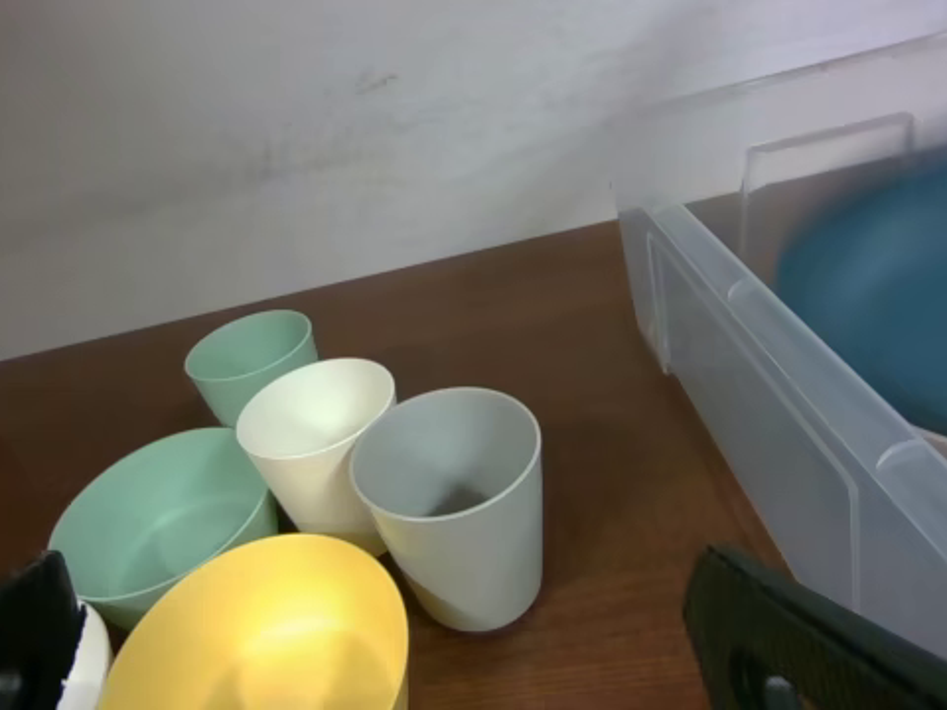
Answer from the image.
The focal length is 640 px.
To grasp the blue-green cup @ column 261, row 346, the jaws have to slide left.
The lateral offset of the container @ column 752, row 150 from the gripper fingertips is 23.2 cm right.
Seen from the hand camera, aiming at the bowl @ column 275, row 632 calls for a shift down.
Counting only the direction the gripper points, the container @ column 752, row 150 is ahead of the jaw tips by 35.3 cm.
The left-right offset of the bowl @ column 275, row 632 with respect to the end effector is 5.1 cm left.
To line the gripper up with the container @ column 752, row 150 in its own frame, it must move 1.1 cm up.
